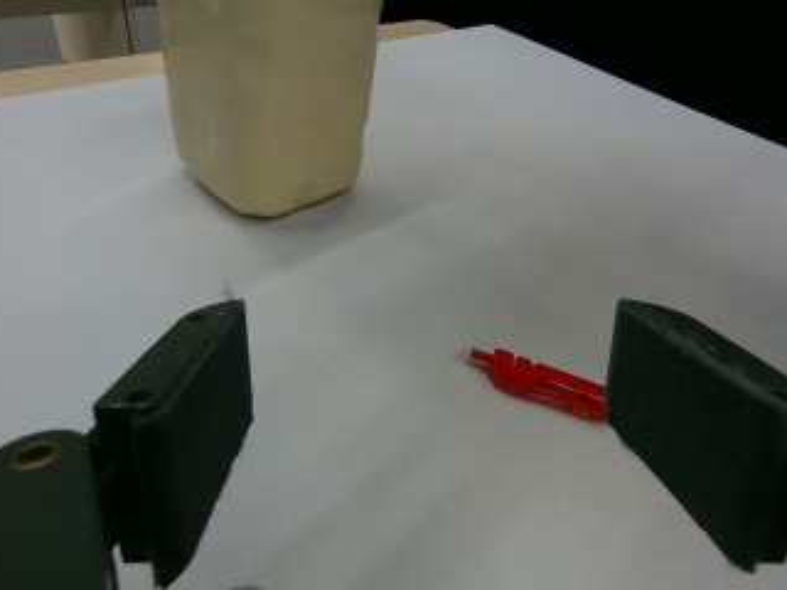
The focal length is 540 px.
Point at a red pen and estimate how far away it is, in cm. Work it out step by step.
Location: (537, 377)
Edges: (531, 402), (545, 365)
Apparent size = sqrt((545 - 531)**2 + (402 - 365)**2) = 40 px
True size ~ 1.6 cm
Distance from the camera = focal length * true size / apparent size = 540 * 1.6 / 40 = 21.6 cm
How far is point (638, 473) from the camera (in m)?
0.20
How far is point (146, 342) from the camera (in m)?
0.21
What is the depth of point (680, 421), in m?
0.08
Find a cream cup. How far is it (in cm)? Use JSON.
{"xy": [271, 99], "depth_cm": 22.9}
